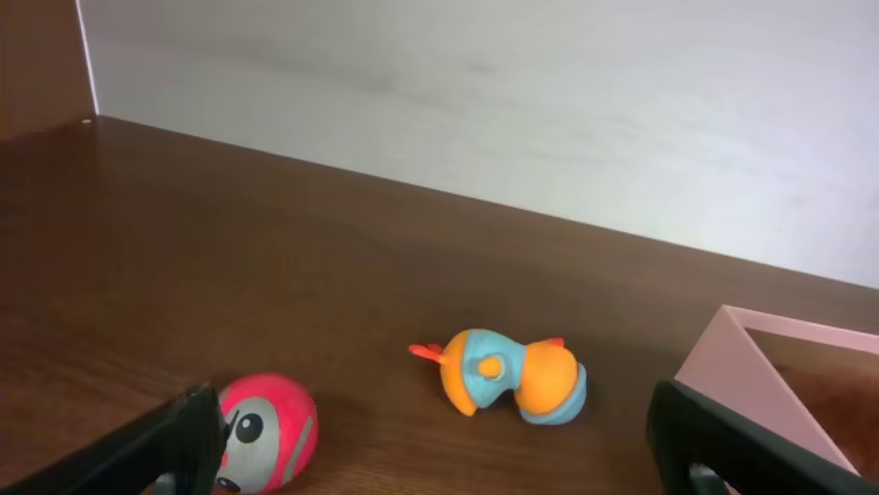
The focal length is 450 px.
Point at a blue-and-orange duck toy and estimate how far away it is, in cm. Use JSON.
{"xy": [489, 365], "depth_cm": 28.2}
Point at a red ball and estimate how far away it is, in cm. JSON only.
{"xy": [267, 404], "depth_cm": 21.7}
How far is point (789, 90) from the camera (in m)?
0.51
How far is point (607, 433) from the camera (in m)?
0.31
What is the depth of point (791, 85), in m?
0.51
